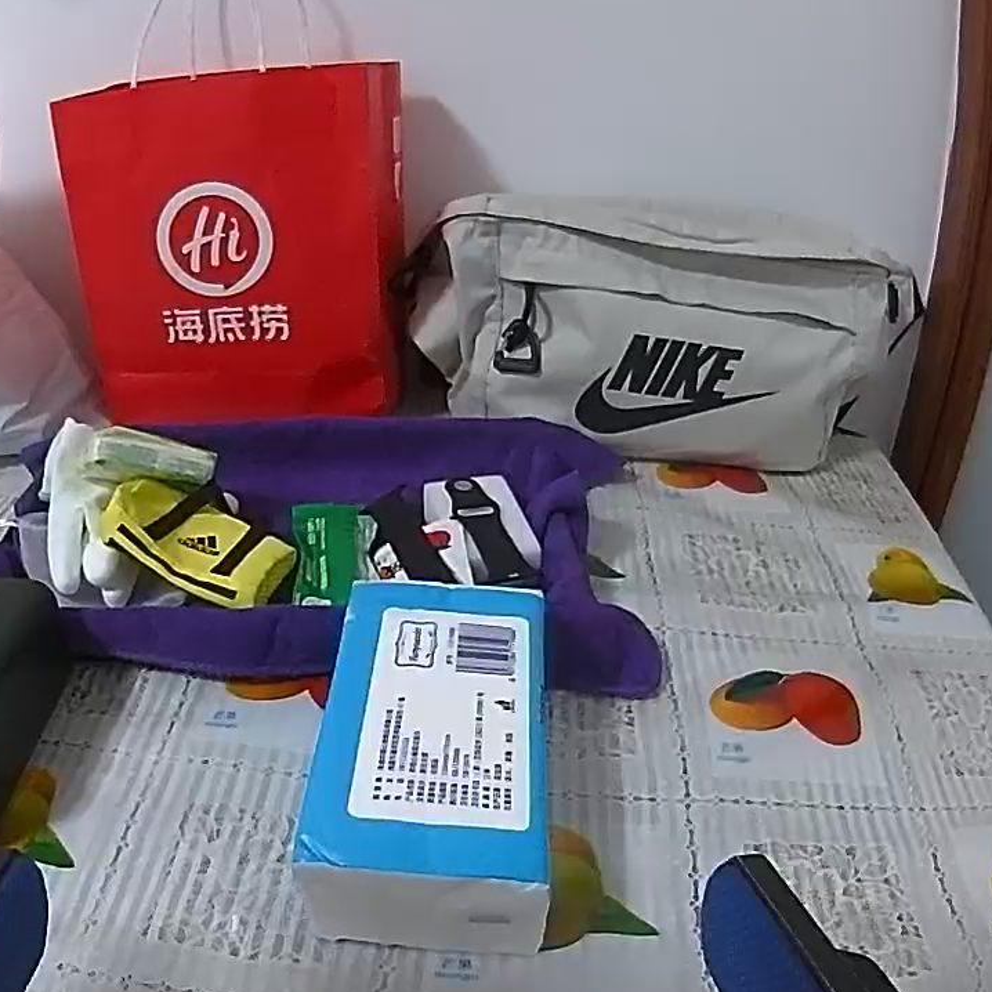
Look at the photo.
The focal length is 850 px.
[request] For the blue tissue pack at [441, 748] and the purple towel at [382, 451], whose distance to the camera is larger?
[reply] purple towel
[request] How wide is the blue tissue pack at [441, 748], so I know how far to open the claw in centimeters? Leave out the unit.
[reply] 8.7
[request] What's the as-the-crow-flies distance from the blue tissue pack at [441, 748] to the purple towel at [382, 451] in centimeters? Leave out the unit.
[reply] 30.2
